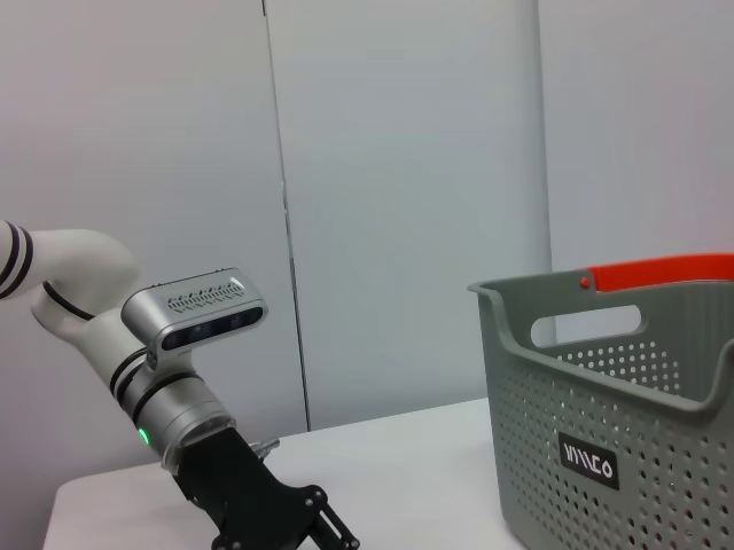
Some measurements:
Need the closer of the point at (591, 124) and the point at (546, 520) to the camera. The point at (546, 520) is nearer the lens.
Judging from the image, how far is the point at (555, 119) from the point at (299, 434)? Best guess: 51.1cm.
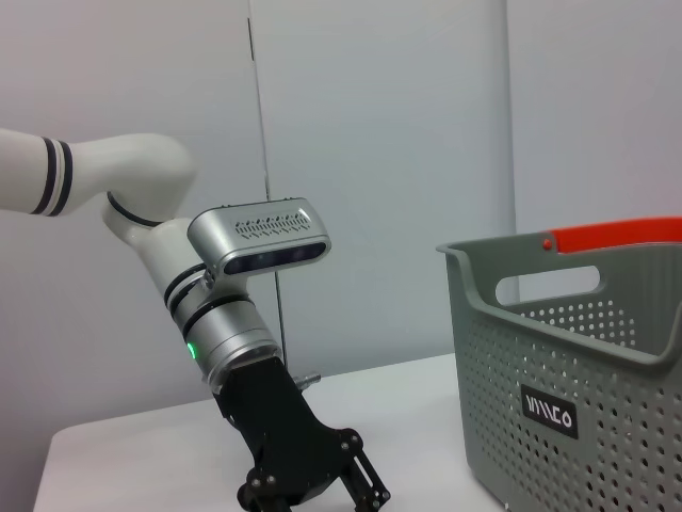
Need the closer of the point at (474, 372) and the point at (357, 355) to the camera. The point at (474, 372) is nearer the lens.
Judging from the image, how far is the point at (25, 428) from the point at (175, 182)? Best guess: 46.5cm.
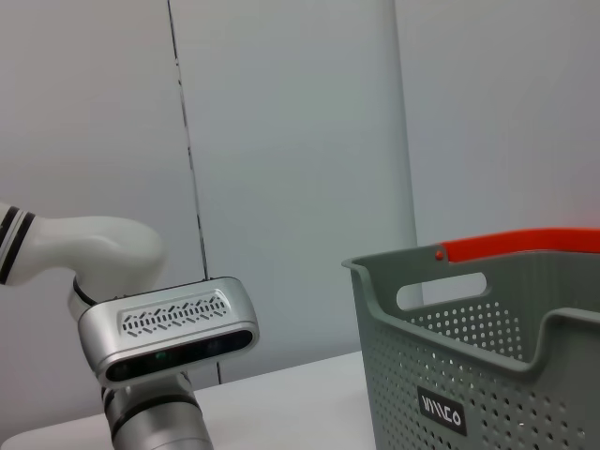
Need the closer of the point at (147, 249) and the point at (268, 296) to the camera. The point at (147, 249) is nearer the lens.
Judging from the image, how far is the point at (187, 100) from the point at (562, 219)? Best guess: 53.2cm.
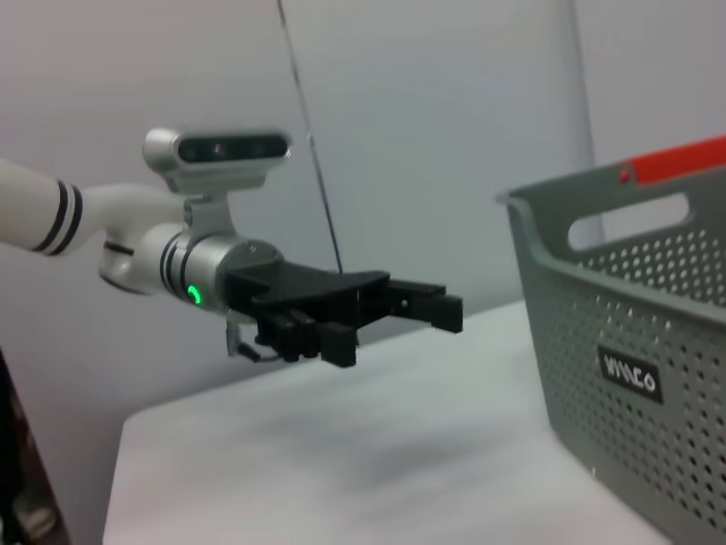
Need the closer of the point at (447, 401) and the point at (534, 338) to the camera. The point at (534, 338) is nearer the lens.
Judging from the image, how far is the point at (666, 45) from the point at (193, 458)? Best guess: 62.6cm.
